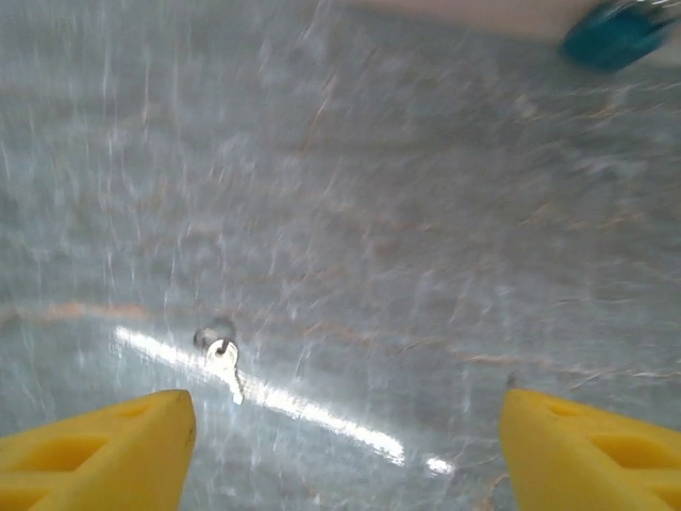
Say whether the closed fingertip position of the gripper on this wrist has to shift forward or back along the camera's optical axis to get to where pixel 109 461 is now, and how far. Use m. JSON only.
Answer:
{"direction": "back", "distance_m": 0.030}

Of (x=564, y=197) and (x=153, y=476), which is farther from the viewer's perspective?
(x=564, y=197)

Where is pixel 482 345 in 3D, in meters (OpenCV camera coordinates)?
(0.062, 0.042, 0.186)

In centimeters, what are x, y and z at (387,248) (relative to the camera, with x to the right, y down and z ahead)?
(1.9, -0.2, 18.9)

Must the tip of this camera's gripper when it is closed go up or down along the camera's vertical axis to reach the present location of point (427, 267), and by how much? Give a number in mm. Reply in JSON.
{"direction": "up", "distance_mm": 28}

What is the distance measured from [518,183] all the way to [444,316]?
6.7 centimetres

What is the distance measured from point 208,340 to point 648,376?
20.0 cm

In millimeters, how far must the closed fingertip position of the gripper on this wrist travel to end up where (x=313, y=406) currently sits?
111

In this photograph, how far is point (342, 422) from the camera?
19.5cm

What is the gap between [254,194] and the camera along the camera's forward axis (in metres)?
0.194

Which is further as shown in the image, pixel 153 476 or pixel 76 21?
pixel 76 21

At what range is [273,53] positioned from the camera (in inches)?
7.44

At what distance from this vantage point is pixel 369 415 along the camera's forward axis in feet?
0.635

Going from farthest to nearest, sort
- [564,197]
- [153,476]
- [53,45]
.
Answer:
[53,45]
[564,197]
[153,476]

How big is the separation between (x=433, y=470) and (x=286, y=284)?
110mm

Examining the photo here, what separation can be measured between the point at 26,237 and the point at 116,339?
6.9 centimetres

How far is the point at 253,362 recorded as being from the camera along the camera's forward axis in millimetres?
198

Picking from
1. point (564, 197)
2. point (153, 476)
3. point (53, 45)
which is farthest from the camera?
point (53, 45)

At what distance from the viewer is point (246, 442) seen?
20.1 cm

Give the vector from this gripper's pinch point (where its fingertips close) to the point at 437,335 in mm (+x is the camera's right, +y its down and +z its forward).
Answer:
(42, 3, 95)

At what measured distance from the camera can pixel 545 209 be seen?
0.592 ft

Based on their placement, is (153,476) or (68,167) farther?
(68,167)

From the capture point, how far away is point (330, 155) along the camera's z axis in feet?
0.620

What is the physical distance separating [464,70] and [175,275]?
163mm

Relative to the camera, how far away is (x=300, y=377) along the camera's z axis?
0.196 meters

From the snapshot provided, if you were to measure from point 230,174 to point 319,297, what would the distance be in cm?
7.1

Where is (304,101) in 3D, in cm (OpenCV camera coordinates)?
(-1.8, -6.8, 18.9)
